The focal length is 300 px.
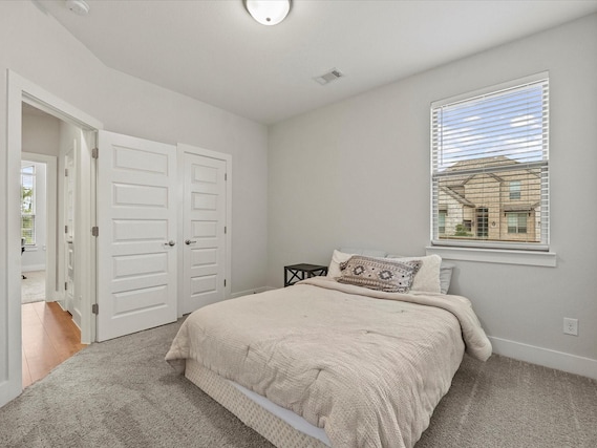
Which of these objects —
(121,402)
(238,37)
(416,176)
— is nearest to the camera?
(121,402)

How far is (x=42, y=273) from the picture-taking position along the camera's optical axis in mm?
6410

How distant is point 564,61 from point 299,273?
3230 millimetres

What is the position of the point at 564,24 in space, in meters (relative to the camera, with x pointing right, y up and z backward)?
(2.01, 1.51, -2.34)

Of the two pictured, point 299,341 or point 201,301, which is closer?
point 299,341

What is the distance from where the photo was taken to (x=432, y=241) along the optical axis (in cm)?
300

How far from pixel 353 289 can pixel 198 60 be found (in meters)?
2.55

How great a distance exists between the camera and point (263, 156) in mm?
4649

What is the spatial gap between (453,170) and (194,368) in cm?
279

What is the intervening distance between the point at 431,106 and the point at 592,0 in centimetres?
119

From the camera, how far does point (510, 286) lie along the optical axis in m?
2.55

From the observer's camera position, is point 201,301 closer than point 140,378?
No

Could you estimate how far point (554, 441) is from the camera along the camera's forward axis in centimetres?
159

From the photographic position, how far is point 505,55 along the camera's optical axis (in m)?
2.59

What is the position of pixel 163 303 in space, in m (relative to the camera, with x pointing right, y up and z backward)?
(-1.50, -0.88, -3.31)

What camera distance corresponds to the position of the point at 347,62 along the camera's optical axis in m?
2.86

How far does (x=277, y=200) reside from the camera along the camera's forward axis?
14.9 ft

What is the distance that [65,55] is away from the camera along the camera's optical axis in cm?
238

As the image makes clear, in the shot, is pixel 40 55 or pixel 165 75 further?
pixel 165 75

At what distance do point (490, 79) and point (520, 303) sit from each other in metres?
1.92

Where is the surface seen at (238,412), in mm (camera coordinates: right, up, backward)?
(-341, -1073, -1710)

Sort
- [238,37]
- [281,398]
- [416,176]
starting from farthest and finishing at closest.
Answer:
[416,176] > [238,37] > [281,398]

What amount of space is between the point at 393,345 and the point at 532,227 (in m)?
1.82
